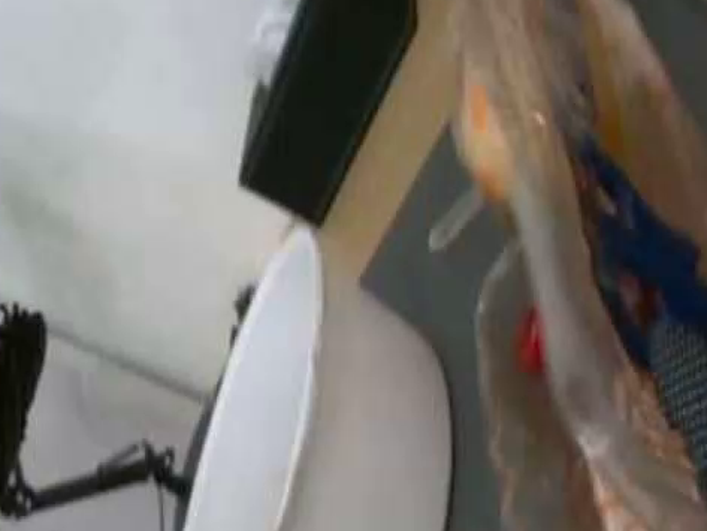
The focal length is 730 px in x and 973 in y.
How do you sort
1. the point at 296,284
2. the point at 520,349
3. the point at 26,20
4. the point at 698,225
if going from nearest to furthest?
the point at 698,225 < the point at 520,349 < the point at 296,284 < the point at 26,20

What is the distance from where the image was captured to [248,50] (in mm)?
816

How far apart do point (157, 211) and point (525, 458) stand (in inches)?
27.93

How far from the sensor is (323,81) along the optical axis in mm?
714

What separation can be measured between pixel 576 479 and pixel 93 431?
0.999 m

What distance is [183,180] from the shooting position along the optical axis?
2.968 feet

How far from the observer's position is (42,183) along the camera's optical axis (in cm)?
90.7

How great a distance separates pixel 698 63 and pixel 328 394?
18.5 cm

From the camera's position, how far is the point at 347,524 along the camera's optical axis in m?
0.335

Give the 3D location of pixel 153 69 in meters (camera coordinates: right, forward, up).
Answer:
(-0.231, 0.824, 0.167)

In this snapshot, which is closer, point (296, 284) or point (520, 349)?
point (520, 349)

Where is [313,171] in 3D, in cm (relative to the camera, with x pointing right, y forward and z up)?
(-4.5, 76.4, 7.3)

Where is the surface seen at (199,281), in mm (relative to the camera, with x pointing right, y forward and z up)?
(-217, 998, -18)

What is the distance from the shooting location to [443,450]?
37.6cm

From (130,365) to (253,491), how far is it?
646 millimetres

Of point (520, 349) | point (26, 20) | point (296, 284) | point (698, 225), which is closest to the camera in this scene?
point (698, 225)

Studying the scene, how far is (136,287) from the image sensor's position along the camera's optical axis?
3.289 feet

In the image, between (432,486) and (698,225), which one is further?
(432,486)

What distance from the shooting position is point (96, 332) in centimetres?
105.2

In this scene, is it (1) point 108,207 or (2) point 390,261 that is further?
(1) point 108,207

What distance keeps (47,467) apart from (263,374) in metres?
0.786

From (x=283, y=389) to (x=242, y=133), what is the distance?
41.2cm

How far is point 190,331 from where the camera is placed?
3.447 ft
